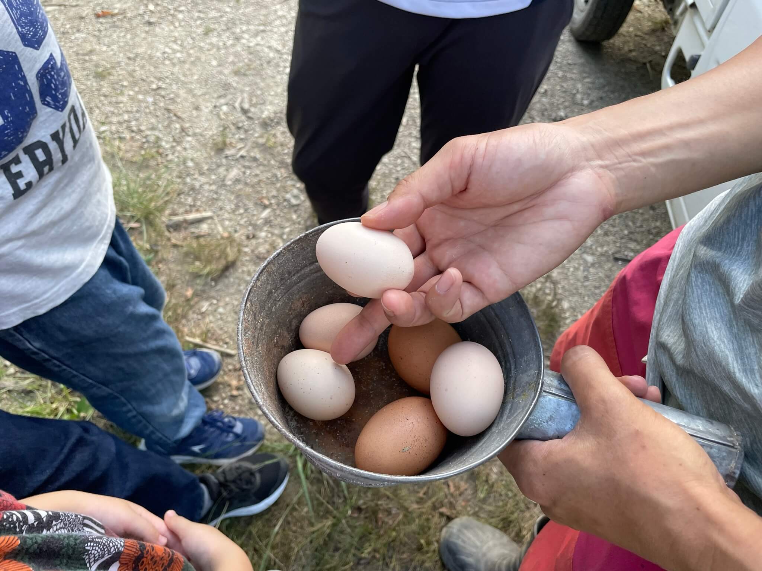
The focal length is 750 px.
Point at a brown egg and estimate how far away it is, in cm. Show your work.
Position in the image: (401, 438)
Opposite edges: (355, 464), (438, 419)
Size in pixels = √((438 − 355)² + (464 − 419)²) = 94 px
Real size ≈ 5.6 cm
Depth = focal length × real size / size in pixels = 750 × 5.6 / 94 = 44.7 cm
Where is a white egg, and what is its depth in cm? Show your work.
Position in the image: (364, 259)
Opposite edges: (316, 244), (412, 274)
Size in pixels = √((412 − 316)² + (274 − 244)²) = 101 px
Real size ≈ 5.7 cm
Depth = focal length × real size / size in pixels = 750 × 5.7 / 101 = 42.3 cm
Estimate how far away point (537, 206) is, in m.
0.45
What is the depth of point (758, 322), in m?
0.36
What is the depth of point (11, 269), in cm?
42.3
